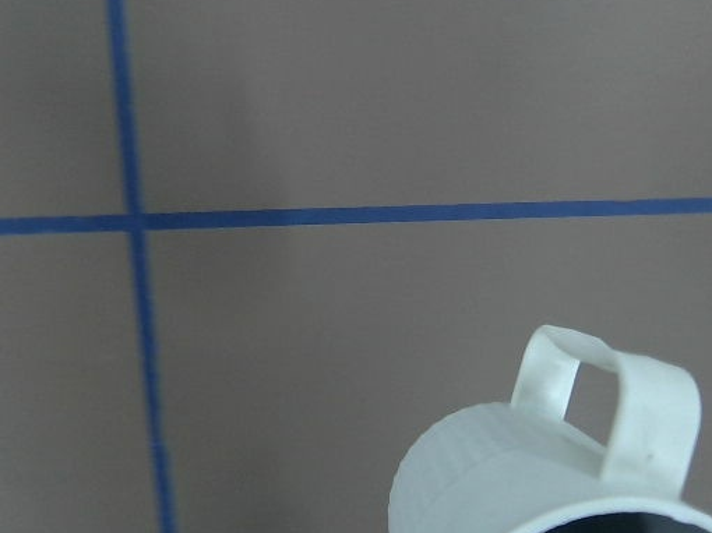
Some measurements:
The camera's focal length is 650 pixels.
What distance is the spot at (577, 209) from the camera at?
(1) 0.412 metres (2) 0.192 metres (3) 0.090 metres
(1)
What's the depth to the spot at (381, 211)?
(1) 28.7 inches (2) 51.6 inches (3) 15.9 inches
(3)
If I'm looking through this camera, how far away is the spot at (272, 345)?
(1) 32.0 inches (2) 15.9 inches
(2)
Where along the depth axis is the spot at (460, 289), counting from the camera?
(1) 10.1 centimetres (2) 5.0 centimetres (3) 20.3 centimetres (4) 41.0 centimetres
(4)
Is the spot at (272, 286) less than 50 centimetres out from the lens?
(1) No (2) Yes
(2)
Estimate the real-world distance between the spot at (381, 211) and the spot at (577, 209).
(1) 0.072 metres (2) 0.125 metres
(2)
